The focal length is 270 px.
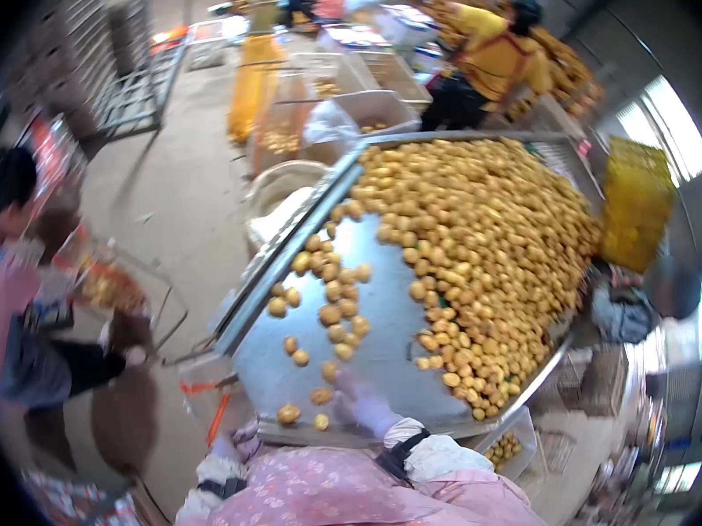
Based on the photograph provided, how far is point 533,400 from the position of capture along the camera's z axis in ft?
5.266

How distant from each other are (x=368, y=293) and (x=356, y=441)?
387 mm

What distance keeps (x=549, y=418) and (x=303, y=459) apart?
2.395 m

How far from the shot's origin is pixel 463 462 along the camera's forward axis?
323 millimetres

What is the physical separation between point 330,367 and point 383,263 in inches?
12.86

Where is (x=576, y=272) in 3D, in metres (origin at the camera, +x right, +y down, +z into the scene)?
(0.930, 0.043, 0.827)

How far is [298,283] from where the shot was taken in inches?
26.59

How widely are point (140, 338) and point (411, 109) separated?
1860 mm

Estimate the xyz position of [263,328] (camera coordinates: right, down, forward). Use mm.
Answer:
(-210, 158, 614)

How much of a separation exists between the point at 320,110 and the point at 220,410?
125.8 cm

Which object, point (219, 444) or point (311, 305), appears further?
point (311, 305)

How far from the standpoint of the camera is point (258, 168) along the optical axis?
1237 millimetres

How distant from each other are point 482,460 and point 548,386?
1.906 metres

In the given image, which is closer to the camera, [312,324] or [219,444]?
[219,444]

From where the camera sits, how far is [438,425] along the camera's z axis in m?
0.674

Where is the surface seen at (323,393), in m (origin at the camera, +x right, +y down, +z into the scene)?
(-0.068, 0.306, 0.581)

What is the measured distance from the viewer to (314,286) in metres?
0.686

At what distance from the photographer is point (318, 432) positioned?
1.772 feet

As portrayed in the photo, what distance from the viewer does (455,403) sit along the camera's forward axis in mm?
685

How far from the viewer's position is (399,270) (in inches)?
30.30
